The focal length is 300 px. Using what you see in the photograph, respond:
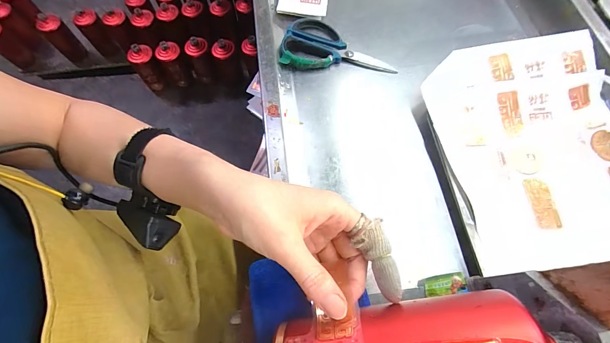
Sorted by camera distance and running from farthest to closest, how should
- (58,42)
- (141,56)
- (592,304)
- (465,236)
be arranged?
1. (58,42)
2. (141,56)
3. (465,236)
4. (592,304)

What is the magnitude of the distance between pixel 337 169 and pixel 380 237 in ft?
0.496

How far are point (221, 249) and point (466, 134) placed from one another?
1.218 feet

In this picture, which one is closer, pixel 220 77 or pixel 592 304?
pixel 592 304

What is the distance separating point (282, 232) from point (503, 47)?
39.0 cm

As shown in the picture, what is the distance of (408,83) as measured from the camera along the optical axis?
0.425m

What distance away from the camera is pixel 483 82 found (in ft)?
1.289

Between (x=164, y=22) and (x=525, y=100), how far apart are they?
1188mm

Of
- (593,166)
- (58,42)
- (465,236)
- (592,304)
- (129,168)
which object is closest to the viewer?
(592,304)

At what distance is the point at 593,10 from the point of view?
0.463 meters

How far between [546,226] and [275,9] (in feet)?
1.518

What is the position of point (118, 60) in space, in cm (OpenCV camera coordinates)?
(-74.3, -44.3, 121.0)

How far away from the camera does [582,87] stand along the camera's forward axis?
0.399 meters

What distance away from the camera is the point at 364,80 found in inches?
16.84

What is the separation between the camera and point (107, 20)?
3.521ft

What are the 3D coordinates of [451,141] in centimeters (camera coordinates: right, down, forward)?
(17.9, -3.6, 37.1)

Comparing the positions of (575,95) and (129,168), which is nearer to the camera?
(129,168)

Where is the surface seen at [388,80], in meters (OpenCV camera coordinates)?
(0.117, -0.128, 0.428)

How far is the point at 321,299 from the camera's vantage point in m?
0.205

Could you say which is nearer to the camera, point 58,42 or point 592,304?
point 592,304

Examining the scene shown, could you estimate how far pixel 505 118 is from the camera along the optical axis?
39.2 centimetres

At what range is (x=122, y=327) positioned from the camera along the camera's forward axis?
198 millimetres

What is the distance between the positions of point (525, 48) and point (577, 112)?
10.7 centimetres
